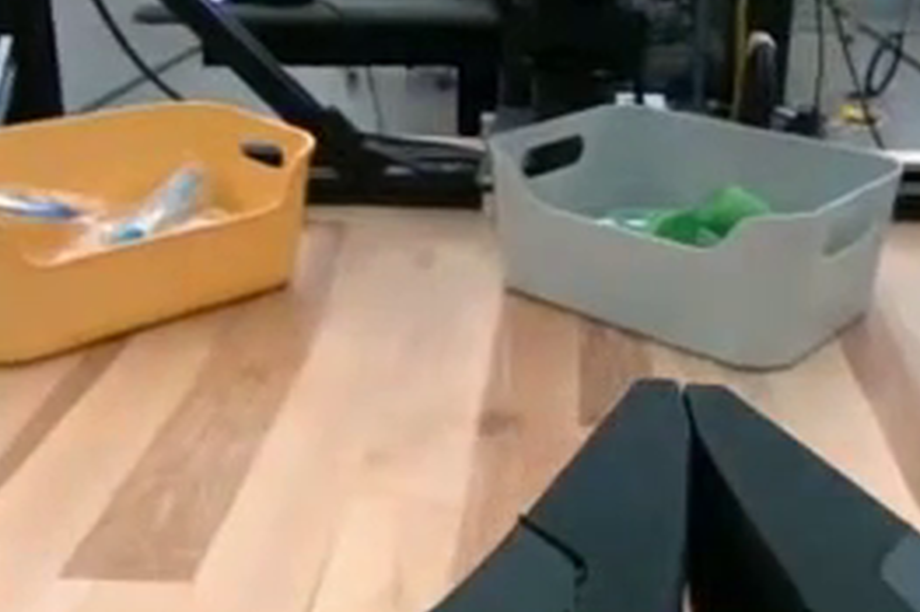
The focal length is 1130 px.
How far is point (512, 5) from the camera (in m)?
0.712
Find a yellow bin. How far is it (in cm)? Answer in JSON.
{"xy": [8, 302], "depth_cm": 50.8}
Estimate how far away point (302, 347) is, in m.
0.554
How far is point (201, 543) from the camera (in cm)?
40.1
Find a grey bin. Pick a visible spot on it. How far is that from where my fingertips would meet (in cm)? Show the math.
Where the fingertips would meet: pixel (685, 431), depth ≈ 10.9 cm
Grey bin: pixel (750, 299), depth ≈ 53.4 cm
Forward = object depth − fingertip depth = 53.4 − 10.9 = 42.5 cm
Right of the fingertips ≈ 7.2 cm
Down from the fingertips ≈ 1.0 cm
Distance = √(forward² + right² + down²) = √(42.5² + 7.2² + 1.0²) = 43.1 cm
